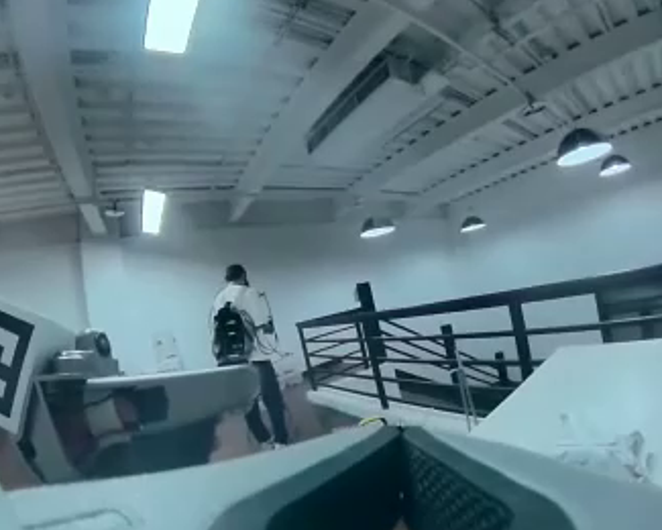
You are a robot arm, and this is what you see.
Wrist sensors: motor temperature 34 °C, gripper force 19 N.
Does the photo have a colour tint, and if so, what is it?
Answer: Yes, the whole photo has a cool blue-green tint.
is the pack at pixel (x=614, y=453) behind point (x=163, y=353) depth-wise
(yes/no)
Answer: No.
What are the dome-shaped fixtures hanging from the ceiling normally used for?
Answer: Lighting the room
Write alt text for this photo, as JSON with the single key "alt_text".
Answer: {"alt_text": "A person in a light top and dark trousers stands near a dark metal railing in a room with a high beamed ceiling and hanging lamps."}
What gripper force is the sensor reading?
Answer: 19 N
